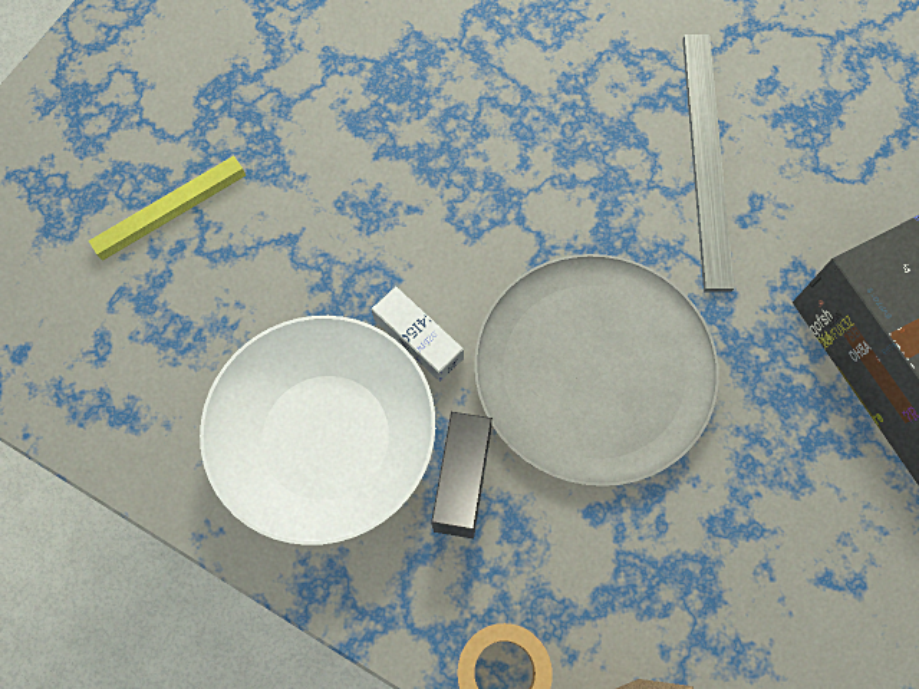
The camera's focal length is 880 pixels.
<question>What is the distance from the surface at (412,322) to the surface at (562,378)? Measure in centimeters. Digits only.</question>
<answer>9.6</answer>
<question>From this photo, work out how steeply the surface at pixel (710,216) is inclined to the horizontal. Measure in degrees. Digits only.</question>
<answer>0</answer>
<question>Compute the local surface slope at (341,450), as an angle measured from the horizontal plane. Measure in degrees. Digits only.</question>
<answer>0</answer>
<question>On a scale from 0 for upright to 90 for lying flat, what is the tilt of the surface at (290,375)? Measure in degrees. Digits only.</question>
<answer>56</answer>
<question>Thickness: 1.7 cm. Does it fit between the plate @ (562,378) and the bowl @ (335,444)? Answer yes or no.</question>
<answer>Yes</answer>
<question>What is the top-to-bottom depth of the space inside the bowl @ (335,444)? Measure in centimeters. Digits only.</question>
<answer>2.7</answer>
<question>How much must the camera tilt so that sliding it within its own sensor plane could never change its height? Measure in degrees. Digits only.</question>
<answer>19</answer>
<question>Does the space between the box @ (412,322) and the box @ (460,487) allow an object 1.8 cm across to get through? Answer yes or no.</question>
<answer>Yes</answer>
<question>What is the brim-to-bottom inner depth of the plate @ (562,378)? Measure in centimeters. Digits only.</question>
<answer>0.9</answer>
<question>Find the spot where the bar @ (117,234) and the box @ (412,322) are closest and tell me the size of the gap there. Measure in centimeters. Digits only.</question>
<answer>13.6</answer>
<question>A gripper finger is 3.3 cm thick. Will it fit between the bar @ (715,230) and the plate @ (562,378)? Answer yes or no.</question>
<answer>No</answer>
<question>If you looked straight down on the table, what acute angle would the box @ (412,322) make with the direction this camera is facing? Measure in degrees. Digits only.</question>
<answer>43</answer>
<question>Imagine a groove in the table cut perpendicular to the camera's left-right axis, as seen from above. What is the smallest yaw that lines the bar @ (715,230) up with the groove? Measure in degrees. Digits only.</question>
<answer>3</answer>
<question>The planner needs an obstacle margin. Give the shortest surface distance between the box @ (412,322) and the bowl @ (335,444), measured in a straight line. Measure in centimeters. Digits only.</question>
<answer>1.3</answer>
